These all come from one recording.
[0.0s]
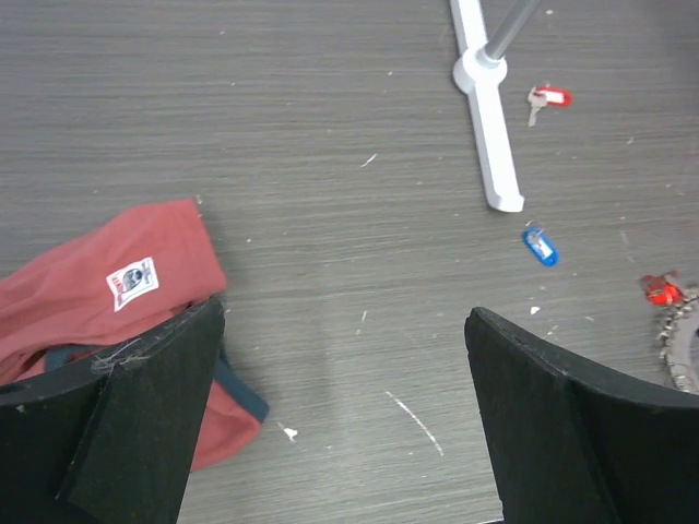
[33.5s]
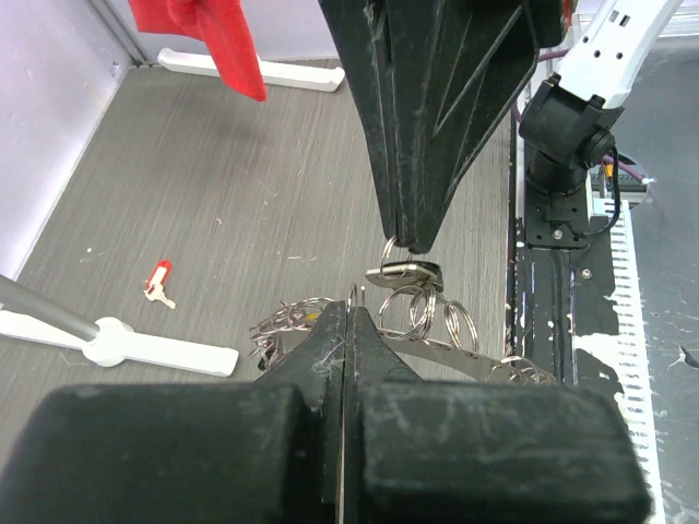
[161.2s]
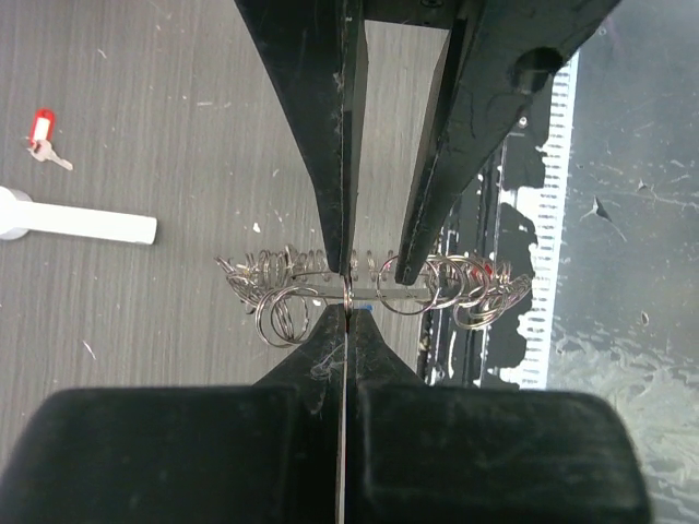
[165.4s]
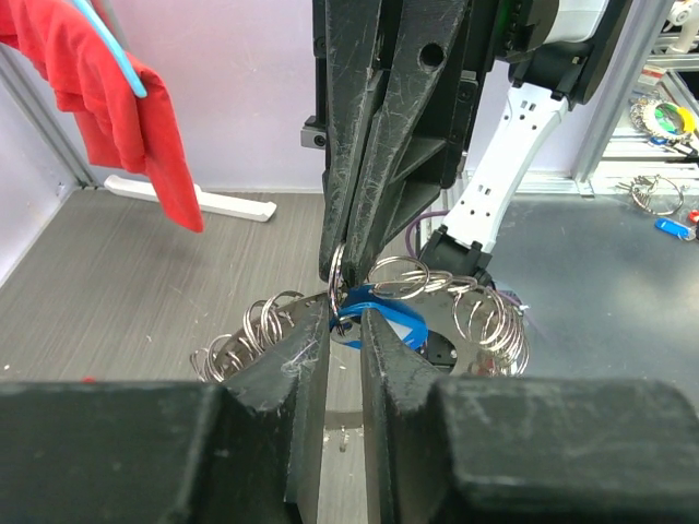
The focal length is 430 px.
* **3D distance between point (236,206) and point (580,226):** 60.4 cm
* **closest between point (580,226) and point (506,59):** point (506,59)
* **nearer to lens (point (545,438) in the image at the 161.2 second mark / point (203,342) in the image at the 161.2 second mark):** point (545,438) in the image at the 161.2 second mark
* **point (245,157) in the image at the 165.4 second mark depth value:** 84.5 cm
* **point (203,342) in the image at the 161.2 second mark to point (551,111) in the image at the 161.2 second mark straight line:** 45.3 cm
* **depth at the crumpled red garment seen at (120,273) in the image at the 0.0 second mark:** 35.8 cm
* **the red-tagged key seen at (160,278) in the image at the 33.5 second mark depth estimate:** 58.7 cm
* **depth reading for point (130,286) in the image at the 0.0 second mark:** 34.8 cm
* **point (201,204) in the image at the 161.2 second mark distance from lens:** 47.9 cm
